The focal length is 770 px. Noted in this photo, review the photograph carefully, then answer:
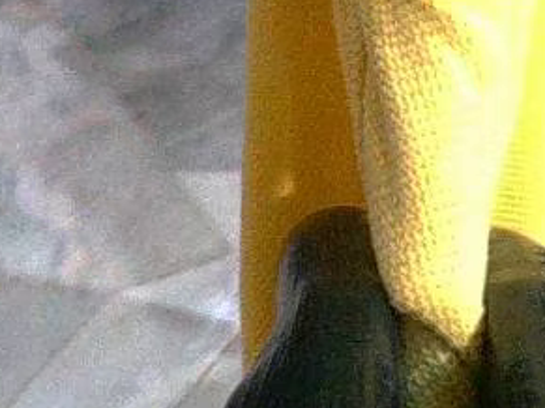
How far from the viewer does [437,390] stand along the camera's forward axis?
0.215 ft

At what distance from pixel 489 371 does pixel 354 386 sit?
0.013 metres

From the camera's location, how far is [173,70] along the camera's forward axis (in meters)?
1.030

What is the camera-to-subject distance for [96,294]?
872mm

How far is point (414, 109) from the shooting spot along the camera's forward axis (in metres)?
0.066

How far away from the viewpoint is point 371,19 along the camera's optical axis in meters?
0.068

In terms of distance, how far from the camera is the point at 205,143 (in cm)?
96.4

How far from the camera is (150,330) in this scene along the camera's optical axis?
84.8cm

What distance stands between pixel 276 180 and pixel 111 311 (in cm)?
78.6

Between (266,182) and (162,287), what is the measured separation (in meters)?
0.781

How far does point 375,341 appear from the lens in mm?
63

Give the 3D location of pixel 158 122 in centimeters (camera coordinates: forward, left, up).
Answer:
(98.6, 14.1, 10.2)

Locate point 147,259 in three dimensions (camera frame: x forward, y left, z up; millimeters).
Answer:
(890, 140, -64)

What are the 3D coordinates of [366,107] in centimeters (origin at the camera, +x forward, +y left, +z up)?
(7.0, -0.9, 0.9)

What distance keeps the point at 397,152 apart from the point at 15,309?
863mm

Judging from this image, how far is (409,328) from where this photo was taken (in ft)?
0.219
